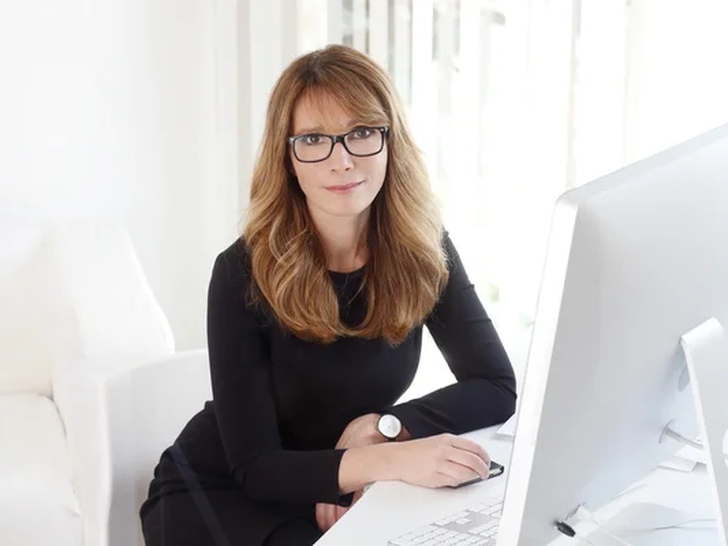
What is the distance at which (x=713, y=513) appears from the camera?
1090mm

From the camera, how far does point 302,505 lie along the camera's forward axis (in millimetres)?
1391

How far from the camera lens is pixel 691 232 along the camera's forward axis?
854 mm

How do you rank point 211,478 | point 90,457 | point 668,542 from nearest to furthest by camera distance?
point 668,542 → point 211,478 → point 90,457

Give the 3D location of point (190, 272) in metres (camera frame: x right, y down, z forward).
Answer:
(-0.56, 0.00, 3.31)

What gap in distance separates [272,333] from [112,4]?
6.05 feet

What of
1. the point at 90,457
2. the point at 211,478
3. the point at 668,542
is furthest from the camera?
the point at 90,457

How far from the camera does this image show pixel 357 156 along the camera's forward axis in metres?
1.51

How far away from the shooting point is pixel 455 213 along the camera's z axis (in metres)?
2.85

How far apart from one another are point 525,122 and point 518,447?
6.16ft

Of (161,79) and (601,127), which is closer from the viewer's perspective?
(601,127)

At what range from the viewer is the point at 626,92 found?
93.1 inches

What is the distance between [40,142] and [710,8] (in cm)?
177

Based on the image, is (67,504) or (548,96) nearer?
(67,504)

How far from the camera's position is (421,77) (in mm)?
2863

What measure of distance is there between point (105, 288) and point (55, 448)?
48cm

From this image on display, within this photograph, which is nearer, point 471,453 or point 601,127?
point 471,453

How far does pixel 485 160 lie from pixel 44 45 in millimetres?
1258

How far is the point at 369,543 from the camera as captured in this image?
994mm

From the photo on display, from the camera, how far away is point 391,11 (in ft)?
9.66

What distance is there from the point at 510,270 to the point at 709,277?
1784mm

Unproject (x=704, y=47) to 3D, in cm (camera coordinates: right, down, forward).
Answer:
(72, -48, 219)

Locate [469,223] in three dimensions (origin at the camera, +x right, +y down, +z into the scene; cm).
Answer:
(29, -14, 282)
